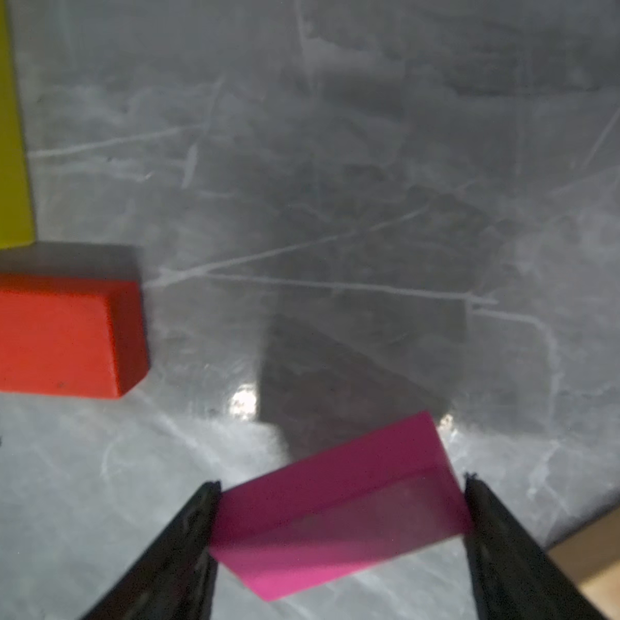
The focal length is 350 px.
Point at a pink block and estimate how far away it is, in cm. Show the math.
Pixel: (364, 502)
Edges: (219, 562), (452, 469)
Span in pixels = sqrt((452 - 219)**2 + (562 - 469)**2) = 251 px
Real span ~ 6.0 cm
Depth = focal length * real span / span in pixels = 350 * 6.0 / 251 = 8.4 cm
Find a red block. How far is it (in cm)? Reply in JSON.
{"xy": [5, 332], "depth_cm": 9.5}
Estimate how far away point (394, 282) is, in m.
0.103
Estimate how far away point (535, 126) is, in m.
0.091
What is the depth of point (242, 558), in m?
0.085
